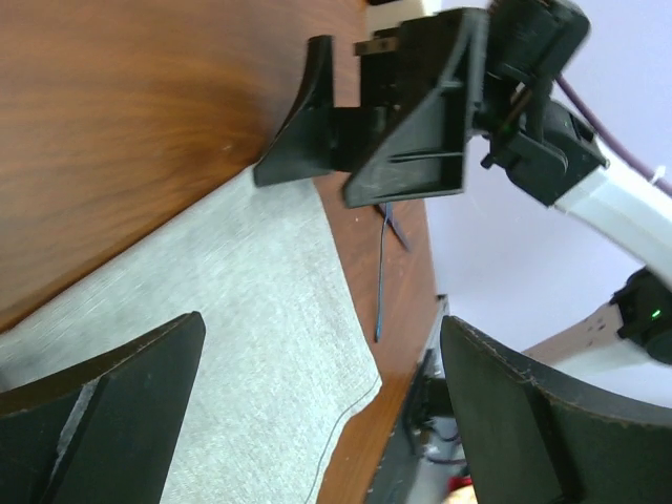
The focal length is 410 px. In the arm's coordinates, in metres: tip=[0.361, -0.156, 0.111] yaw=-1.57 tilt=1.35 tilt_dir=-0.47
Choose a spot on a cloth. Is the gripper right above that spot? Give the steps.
Cloth: at (248, 259)
Going straight down, the gripper lands at: (130, 326)
Gap right in the picture ≈ 0.085 m
Gap up in the picture ≈ 0.048 m
Picture right, in the arm's axes = (cos(yaw), sin(yaw)) = (cos(-1.57), sin(-1.57)) = (0.001, -1.000)
Picture up, in the arm's axes = (-sin(yaw), cos(yaw)) = (1.000, 0.001)
Move = gap right × picture right + gap up × picture up = 0.085 × (0.001, -1.000) + 0.048 × (1.000, 0.001) = (0.048, -0.085) m
Goal = tip + move = (0.361, -0.156) + (0.048, -0.085) = (0.409, -0.241) m
Length of the move = √(0.048² + (-0.085)²) = 0.098 m
Lined up (within 0.02 m)? 0.098 ≥ 0.02, so no
